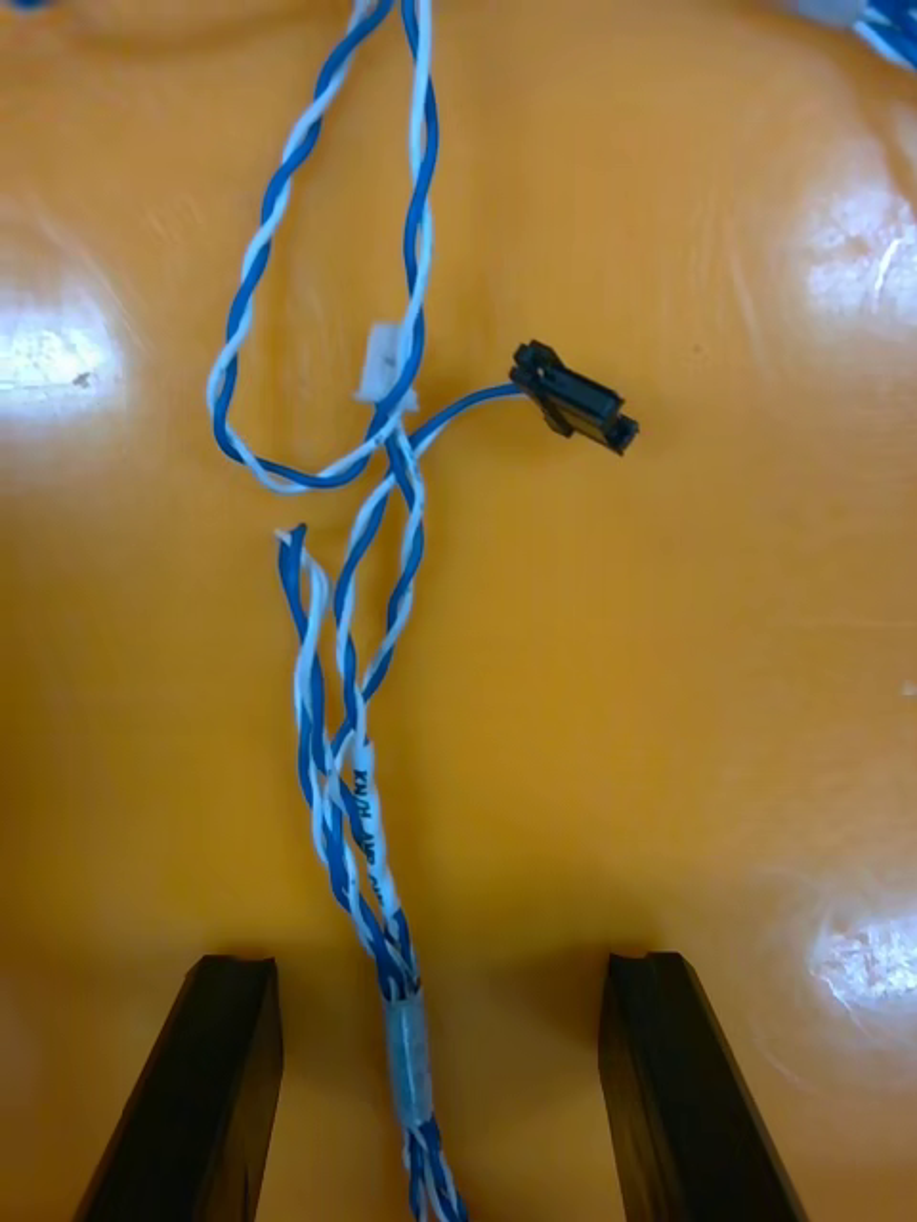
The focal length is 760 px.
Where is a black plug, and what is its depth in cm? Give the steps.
Position in the image: (575, 398)
Edge pixels: (512, 363), (630, 442)
Apparent size = √((630 − 512)² + (442 − 363)²) = 142 px
Physical size ≈ 1.4 cm
Distance from the camera = focal length × physical size ÷ apparent size = 760 × 1.4 ÷ 142 = 7.5 cm
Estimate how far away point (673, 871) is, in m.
0.097
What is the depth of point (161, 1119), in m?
0.076
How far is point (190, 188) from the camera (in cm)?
7.8
